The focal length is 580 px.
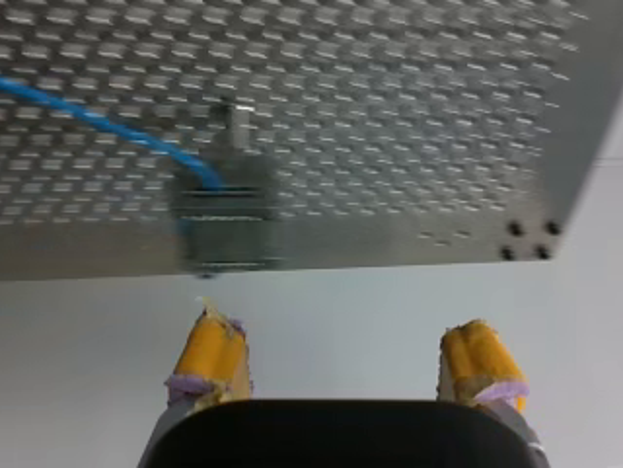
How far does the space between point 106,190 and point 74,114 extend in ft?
0.217

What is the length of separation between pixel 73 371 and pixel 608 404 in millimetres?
480

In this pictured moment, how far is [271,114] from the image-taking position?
0.368m

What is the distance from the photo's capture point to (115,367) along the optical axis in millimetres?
528

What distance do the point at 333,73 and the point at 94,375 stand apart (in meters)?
0.350

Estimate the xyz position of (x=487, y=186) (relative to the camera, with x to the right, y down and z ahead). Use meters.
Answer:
(0.129, -0.035, 0.424)

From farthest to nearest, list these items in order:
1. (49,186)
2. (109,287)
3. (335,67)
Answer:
(109,287)
(49,186)
(335,67)

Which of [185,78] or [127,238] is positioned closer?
[185,78]

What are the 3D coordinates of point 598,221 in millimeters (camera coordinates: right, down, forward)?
(296, -13, 595)

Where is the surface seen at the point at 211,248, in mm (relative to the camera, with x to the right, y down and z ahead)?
(-77, 11, 456)

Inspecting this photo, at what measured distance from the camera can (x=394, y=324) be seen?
1.729 feet

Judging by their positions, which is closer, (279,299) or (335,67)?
(335,67)

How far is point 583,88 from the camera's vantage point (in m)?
0.367

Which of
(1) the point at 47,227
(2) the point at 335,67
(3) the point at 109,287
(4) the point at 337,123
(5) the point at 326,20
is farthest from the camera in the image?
(3) the point at 109,287

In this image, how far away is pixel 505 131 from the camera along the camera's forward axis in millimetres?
389

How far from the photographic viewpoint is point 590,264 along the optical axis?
1.880 feet

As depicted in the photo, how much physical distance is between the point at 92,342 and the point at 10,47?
28.6 cm

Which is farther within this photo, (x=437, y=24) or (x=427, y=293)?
(x=427, y=293)

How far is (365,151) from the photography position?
0.393 meters

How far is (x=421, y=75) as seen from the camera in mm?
353

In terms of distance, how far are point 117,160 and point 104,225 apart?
6.4 centimetres

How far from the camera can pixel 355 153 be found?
0.395 m

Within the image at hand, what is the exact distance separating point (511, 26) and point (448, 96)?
0.175 feet
